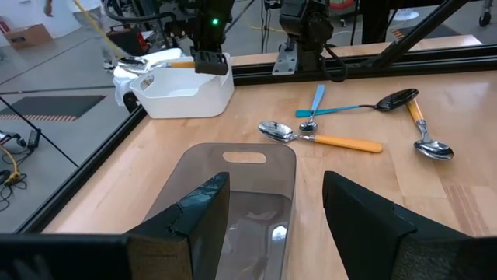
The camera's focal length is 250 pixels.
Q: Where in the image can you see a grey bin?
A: (234, 166)
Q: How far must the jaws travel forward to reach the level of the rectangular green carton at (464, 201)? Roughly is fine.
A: I can't tell, because I don't see any rectangular green carton.
